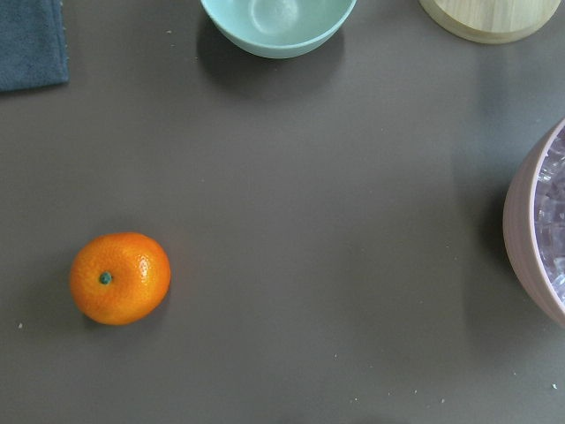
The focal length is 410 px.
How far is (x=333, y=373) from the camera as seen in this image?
346 millimetres

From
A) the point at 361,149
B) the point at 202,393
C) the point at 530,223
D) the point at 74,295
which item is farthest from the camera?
the point at 361,149

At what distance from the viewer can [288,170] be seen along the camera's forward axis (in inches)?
14.42

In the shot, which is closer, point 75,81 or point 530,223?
point 530,223

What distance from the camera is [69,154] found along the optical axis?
0.364 metres

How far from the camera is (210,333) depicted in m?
0.348

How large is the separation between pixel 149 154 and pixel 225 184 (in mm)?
73

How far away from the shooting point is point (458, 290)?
0.357 m

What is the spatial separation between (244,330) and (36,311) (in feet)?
0.583

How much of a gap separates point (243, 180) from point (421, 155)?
163mm

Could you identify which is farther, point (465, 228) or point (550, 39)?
point (550, 39)

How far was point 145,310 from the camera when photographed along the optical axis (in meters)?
0.311

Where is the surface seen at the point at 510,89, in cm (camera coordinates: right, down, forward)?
(21.2, -11.3, 38.0)

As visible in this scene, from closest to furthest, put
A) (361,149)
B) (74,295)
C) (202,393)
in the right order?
(74,295) → (202,393) → (361,149)

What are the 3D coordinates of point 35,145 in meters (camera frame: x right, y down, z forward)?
(-0.221, -0.058, 0.364)

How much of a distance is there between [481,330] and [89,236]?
0.350 meters

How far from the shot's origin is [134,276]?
30.1cm

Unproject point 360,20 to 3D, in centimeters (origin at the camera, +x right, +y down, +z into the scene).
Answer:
(7.3, -17.9, 38.5)

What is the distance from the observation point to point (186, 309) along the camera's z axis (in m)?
0.349

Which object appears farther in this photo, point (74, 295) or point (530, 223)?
point (74, 295)

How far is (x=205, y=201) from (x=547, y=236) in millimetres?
286

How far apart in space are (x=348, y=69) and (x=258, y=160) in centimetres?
12.0

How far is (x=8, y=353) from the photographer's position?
34.1 cm
